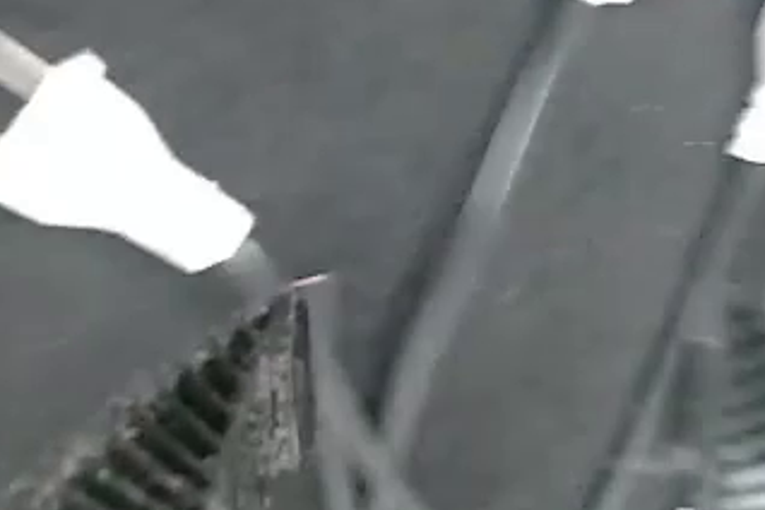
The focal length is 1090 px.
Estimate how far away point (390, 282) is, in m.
0.22
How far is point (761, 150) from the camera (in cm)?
25.3
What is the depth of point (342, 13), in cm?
19.8
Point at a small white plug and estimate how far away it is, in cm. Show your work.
Location: (82, 162)
Edges: (56, 224), (105, 68)
Size in the image = √((105 − 56)² + (224 − 68)²) = 164 px
Actual size ≈ 2.8 cm
Depth = focal length × actual size / size in the image = 1090 × 2.8 / 164 = 18.6 cm
